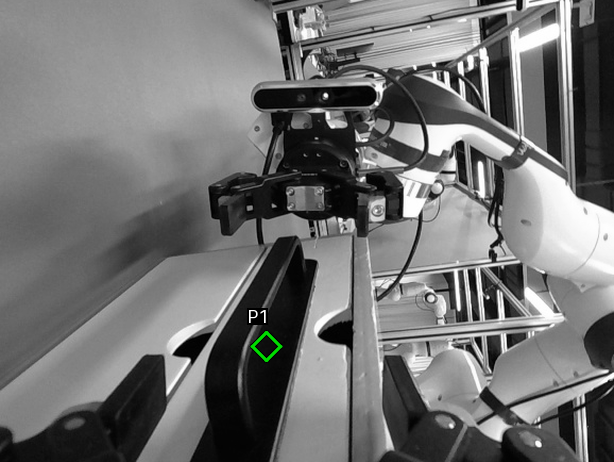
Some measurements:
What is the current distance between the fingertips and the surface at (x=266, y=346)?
1 inch.
